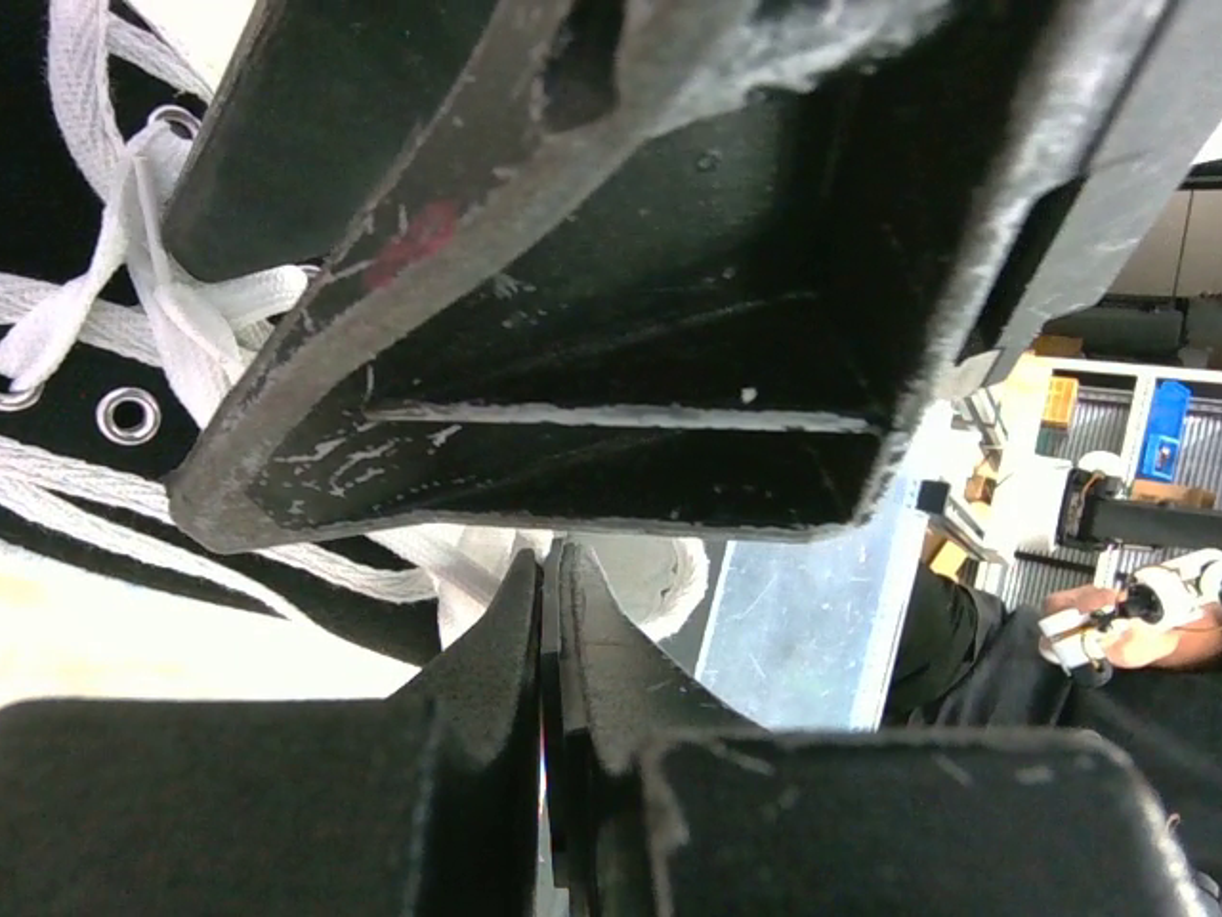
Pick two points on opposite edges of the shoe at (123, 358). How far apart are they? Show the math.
Real size ≈ 8.0 cm
Edge pixels: (80, 568), (185, 61)
Size in pixels = √((185 - 80)² + (568 - 61)²) = 518 px
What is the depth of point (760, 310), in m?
0.08
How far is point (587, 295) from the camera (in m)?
0.07
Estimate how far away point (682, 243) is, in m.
0.07
